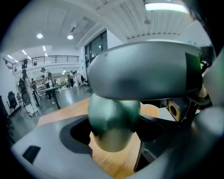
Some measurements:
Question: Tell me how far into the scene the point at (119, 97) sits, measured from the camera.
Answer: Roughly 4 centimetres from the viewpoint.

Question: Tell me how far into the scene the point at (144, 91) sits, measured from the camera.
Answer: Roughly 4 centimetres from the viewpoint.

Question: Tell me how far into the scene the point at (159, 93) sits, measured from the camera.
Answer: Roughly 3 centimetres from the viewpoint.

